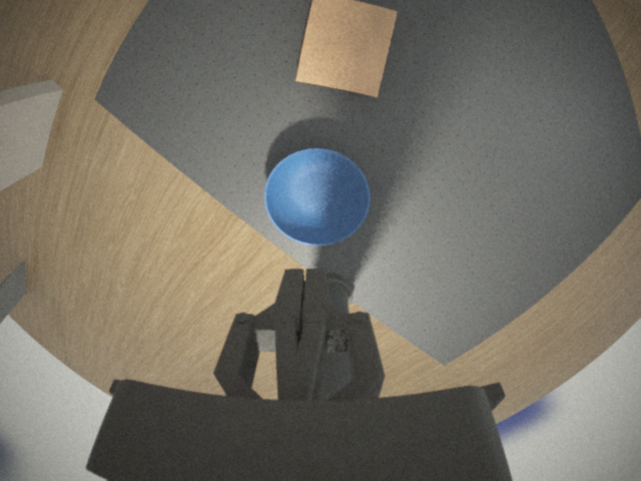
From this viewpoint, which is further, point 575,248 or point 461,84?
point 575,248

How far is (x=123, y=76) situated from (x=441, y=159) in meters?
0.530

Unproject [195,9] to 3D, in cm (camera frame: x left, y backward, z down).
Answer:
(17.9, -28.4, -33.1)

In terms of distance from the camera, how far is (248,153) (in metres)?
0.405

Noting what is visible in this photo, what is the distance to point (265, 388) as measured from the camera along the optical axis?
2.177 m

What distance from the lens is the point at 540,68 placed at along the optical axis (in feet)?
0.999

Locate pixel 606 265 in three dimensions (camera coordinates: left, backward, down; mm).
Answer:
(-2343, -1475, 201)

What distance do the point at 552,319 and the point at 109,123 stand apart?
3323mm

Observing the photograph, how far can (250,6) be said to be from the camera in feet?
0.947

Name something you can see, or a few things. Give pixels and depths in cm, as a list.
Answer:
- box [346, 45]: 30.1 cm
- bowl [316, 196]: 43.7 cm

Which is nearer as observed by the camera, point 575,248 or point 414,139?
point 414,139

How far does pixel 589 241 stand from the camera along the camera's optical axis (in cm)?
47.1

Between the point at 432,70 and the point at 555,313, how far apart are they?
2.409 metres

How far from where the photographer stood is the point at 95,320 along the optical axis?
185.5 cm

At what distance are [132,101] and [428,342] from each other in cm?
78.8

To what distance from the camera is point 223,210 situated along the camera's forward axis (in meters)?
1.319

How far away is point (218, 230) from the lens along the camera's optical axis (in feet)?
4.520

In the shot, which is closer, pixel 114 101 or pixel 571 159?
pixel 114 101
